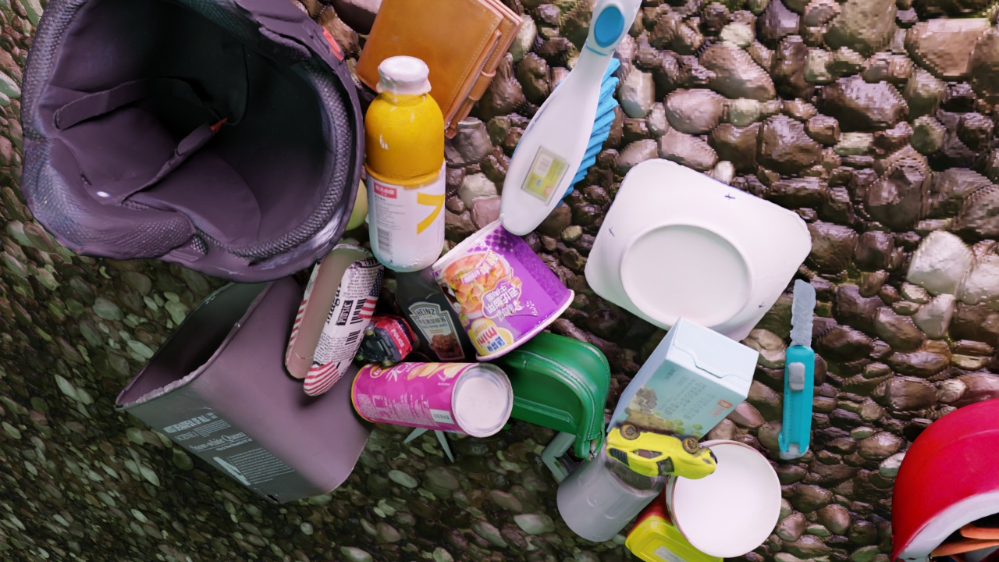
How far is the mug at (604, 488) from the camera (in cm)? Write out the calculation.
Edge pixels: (557, 507), (665, 479)
Real size ≈ 12.2 cm
Size in the image = √((665 - 557)² + (507 - 479)²) = 112 px
Focal length ≈ 720 px
Distance from the camera = focal length · real size / size in the image = 720 · 12.2 / 112 = 78.4 cm
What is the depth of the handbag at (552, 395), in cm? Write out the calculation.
Edge pixels: (576, 339), (577, 457)
Real size ≈ 11.9 cm
Size in the image = √((577 - 576)² + (457 - 339)²) = 118 px
Distance from the camera = focal length · real size / size in the image = 720 · 11.9 / 118 = 72.6 cm
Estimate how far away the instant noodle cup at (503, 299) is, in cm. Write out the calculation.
Edge pixels: (461, 241), (533, 337)
Real size ≈ 11.1 cm
Size in the image = √((533 - 461)² + (337 - 241)²) = 120 px
Distance from the camera = focal length · real size / size in the image = 720 · 11.1 / 120 = 66.6 cm
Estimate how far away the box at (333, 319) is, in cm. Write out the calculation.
Edge pixels: (361, 246), (305, 394)
Real size ≈ 16.0 cm
Size in the image = √((361 - 305)² + (394 - 246)²) = 158 px
Distance from the camera = focal length · real size / size in the image = 720 · 16.0 / 158 = 72.9 cm
